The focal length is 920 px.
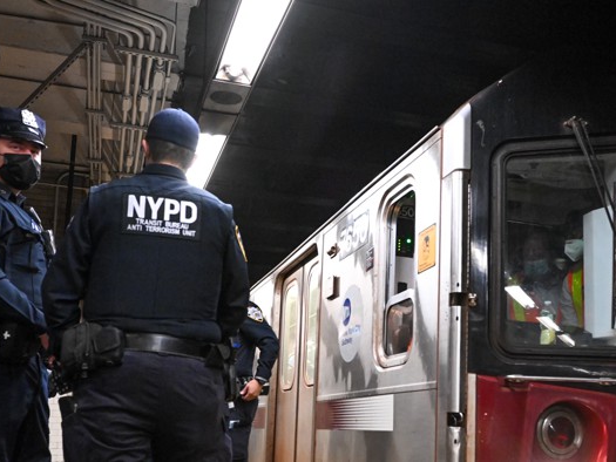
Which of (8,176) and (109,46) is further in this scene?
(109,46)

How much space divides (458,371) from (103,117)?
5855 millimetres

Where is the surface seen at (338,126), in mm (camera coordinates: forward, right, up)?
(10654, 356, 1221)

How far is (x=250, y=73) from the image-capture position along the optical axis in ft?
21.7

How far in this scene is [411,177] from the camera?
421 cm

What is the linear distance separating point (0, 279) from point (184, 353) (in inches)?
30.3

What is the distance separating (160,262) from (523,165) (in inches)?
63.3

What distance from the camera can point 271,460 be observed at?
23.9 ft

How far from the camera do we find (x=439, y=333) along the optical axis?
11.9 feet

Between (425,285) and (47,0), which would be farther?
(47,0)

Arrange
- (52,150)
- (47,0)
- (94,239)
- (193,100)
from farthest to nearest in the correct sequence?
1. (52,150)
2. (193,100)
3. (47,0)
4. (94,239)

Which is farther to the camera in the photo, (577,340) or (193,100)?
(193,100)

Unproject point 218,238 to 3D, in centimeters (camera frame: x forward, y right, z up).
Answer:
(316, -30, -3)

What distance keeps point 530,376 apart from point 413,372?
1.95 ft

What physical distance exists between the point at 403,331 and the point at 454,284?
27.9 inches

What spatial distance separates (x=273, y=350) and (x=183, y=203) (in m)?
3.46

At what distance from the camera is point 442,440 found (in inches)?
138

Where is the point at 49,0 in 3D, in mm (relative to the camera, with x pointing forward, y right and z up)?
(5817, -1605, 1437)

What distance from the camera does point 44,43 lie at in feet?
25.5

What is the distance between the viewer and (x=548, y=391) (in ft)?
11.3

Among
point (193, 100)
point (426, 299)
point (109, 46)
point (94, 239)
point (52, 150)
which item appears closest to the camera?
point (94, 239)

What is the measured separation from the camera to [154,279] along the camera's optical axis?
9.82ft

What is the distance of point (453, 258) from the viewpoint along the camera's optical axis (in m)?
3.64
